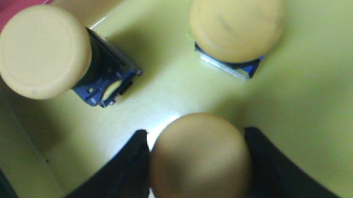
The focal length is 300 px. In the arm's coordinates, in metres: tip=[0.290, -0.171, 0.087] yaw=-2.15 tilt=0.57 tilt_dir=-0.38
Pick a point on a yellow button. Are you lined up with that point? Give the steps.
Yellow button: at (200, 168)
Where the gripper would land: (203, 152)
Offset right in the image ≈ 0.001 m
Offset up in the image ≈ -0.003 m
Image right, in the arm's axes = (cos(yaw), sin(yaw)) = (cos(-2.15), sin(-2.15)) = (-0.547, -0.837)
Image up, in the arm's axes = (-sin(yaw), cos(yaw)) = (0.837, -0.547)
Move = offset right × image right + offset up × image up = 0.001 × (-0.547, -0.837) + (-0.003) × (0.837, -0.547) = (-0.003, 0.001) m
Goal = tip + move = (0.290, -0.171) + (-0.003, 0.001) = (0.287, -0.170) m
Length of the move = √((-0.003)² + 0.001²) = 0.003 m
Lined up (within 0.02 m)? 0.003 < 0.02, so yes
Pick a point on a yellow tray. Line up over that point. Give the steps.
Yellow tray: at (327, 89)
Where the gripper would land: (203, 152)
Offset right in the image ≈ 0.067 m
Offset up in the image ≈ 0.032 m
Image right, in the arm's axes = (cos(yaw), sin(yaw)) = (cos(-2.15), sin(-2.15)) = (-0.547, -0.837)
Image up, in the arm's axes = (-sin(yaw), cos(yaw)) = (0.837, -0.547)
Move = offset right × image right + offset up × image up = 0.067 × (-0.547, -0.837) + 0.032 × (0.837, -0.547) = (-0.010, -0.074) m
Goal = tip + move = (0.290, -0.171) + (-0.010, -0.074) = (0.280, -0.245) m
Length of the move = √((-0.010)² + (-0.074)²) = 0.075 m
Lined up to begin with (within 0.02 m)? 0.075 ≥ 0.02, so no
